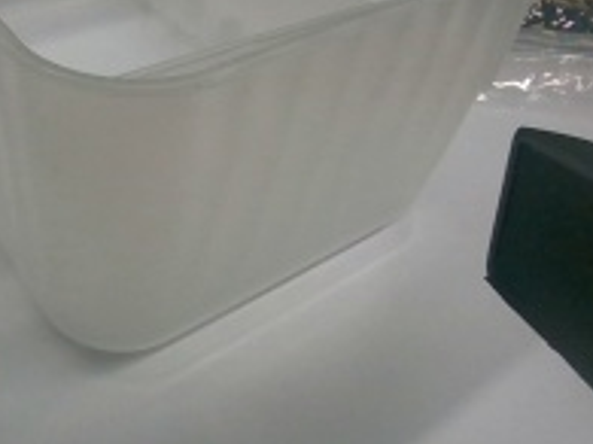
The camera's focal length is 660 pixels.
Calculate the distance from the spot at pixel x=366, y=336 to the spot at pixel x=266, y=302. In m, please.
0.029 meters
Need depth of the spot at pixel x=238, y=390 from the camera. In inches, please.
6.6 inches
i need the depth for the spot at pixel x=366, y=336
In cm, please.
19.0 centimeters
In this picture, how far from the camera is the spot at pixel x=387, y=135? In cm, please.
16.8 centimeters
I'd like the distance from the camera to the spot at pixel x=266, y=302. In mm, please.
191 millimeters
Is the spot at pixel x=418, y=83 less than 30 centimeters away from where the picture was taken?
Yes
